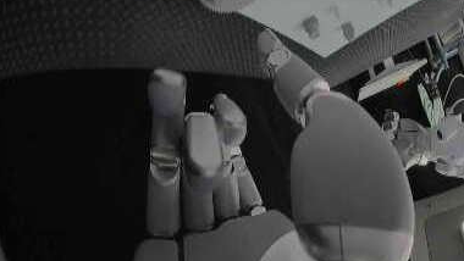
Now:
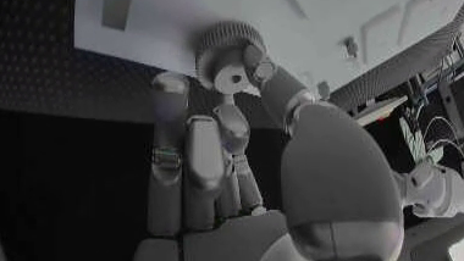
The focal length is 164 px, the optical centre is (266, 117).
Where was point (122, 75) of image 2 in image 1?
[146, 4]
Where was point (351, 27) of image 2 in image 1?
out of view
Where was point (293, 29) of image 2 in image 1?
out of view
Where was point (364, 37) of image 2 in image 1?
out of view
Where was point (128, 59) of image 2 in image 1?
out of view
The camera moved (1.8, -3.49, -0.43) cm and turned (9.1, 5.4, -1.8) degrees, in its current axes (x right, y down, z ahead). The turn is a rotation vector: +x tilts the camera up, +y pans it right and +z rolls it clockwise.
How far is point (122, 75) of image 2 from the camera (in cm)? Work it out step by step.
Same point in image 1: (146, 4)
Lens distortion: too large to triangulate
Depth ~ 11.5 cm
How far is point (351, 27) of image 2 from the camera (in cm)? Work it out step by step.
Same point in image 1: out of view, so can't triangulate
Depth ~ 15.6 cm
